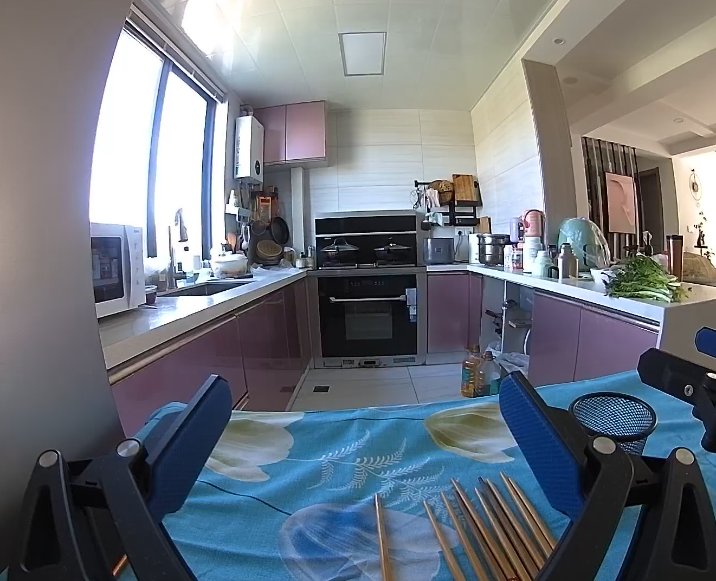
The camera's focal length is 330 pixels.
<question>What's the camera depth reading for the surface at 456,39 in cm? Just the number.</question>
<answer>158</answer>
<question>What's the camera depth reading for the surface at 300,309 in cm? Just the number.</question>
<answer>240</answer>
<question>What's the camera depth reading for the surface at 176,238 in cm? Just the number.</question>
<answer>130</answer>
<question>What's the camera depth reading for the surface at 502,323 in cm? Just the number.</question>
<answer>183</answer>
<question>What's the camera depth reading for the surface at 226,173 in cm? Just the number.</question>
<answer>224</answer>
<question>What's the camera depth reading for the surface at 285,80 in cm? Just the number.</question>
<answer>215</answer>
